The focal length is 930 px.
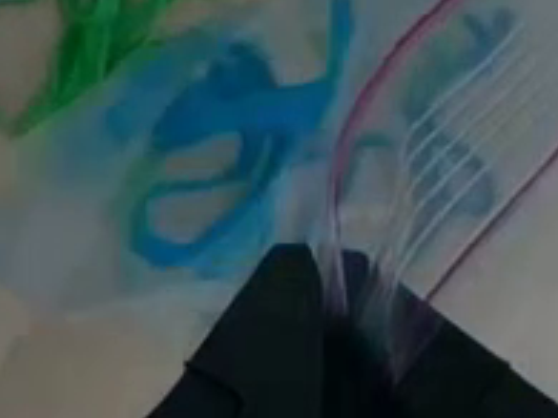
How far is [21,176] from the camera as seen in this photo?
0.26 meters

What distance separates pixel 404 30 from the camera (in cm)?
28.8

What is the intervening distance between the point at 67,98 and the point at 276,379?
0.650 feet

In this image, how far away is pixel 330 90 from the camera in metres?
0.27

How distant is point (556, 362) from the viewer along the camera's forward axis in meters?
0.34

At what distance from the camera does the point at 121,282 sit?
0.883 ft

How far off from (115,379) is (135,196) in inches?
2.18

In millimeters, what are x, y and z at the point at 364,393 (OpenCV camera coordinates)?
(7, 15, 78)

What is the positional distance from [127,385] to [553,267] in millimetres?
153

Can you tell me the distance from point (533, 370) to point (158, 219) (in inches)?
5.86

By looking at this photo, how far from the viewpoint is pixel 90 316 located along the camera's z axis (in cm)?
27.0

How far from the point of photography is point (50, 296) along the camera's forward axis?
26.5 cm

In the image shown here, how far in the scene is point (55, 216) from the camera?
263mm

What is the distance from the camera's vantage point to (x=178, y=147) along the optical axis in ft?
0.86

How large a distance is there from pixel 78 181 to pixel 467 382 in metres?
0.20

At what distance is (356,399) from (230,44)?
0.20 metres

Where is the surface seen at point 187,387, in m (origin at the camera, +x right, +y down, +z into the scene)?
(-0.007, 0.013, 0.071)

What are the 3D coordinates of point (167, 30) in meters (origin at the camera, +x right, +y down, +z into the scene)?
(-0.033, -0.053, 0.268)
